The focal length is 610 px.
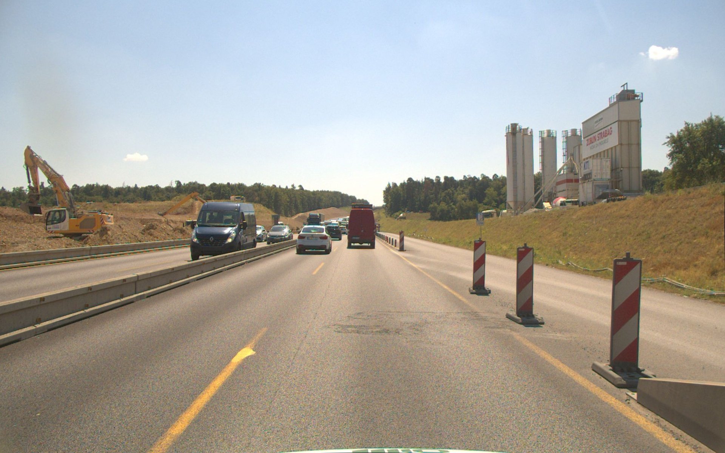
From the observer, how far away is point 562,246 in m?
35.7

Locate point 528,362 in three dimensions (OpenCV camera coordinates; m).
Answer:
(1.82, 1.52, 6.94)

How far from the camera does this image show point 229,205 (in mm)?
27590

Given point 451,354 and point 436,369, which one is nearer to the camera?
point 436,369

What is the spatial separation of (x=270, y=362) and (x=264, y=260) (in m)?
19.6

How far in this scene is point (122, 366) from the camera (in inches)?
254

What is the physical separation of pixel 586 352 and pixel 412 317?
3583 millimetres

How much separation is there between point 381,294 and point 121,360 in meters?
7.54

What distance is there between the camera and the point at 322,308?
11.4 metres

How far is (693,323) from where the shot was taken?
33.5ft

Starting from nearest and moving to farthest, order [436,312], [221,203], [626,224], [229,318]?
[229,318], [436,312], [221,203], [626,224]

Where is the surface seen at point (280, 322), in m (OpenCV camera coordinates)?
(-1.39, 1.52, 9.69)

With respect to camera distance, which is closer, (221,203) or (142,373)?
(142,373)

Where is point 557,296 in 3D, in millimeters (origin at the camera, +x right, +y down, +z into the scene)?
(4282, 1605, 13833)

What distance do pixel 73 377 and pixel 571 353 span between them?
563cm

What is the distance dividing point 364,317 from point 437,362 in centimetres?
352

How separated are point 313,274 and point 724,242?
48.1 ft

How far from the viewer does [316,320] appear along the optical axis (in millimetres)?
9930

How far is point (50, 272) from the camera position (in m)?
19.1

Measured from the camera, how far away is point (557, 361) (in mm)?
7108

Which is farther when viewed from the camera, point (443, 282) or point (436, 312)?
point (443, 282)

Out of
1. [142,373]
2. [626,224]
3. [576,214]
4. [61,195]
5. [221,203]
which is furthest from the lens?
[61,195]

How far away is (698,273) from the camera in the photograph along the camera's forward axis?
65.1 ft
